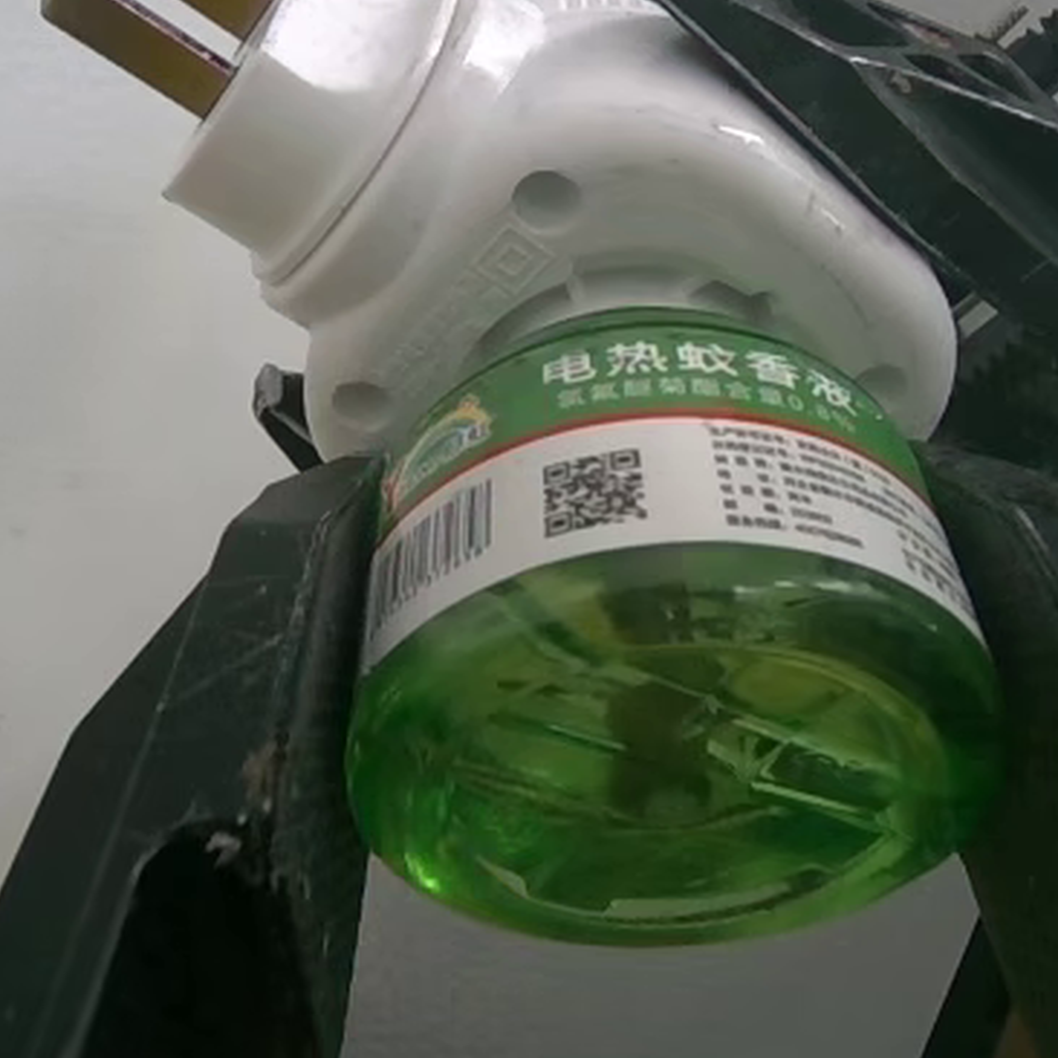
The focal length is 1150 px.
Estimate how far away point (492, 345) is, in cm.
9.8
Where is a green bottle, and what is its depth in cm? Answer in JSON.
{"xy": [674, 648], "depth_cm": 6.4}
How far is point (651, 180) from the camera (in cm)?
8.8
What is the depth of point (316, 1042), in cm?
6.4
